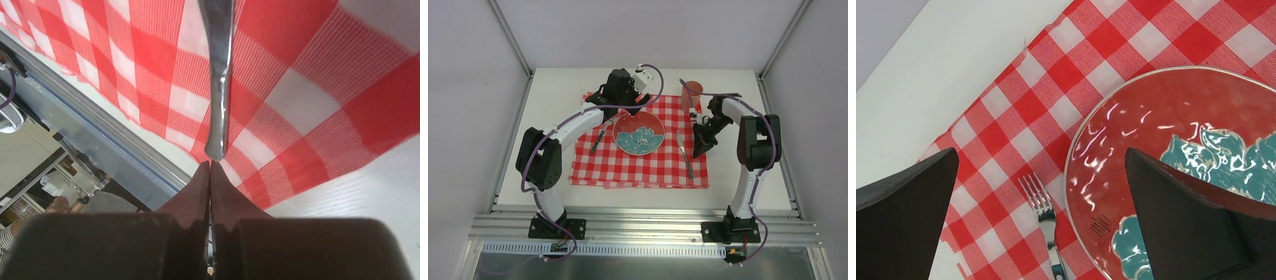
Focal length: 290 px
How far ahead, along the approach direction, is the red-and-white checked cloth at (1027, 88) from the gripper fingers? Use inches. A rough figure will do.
The red-and-white checked cloth at (1027, 88) is 6 inches ahead.
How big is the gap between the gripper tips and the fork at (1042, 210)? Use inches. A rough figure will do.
Approximately 7 inches.
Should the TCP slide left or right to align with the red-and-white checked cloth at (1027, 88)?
Looks like left.
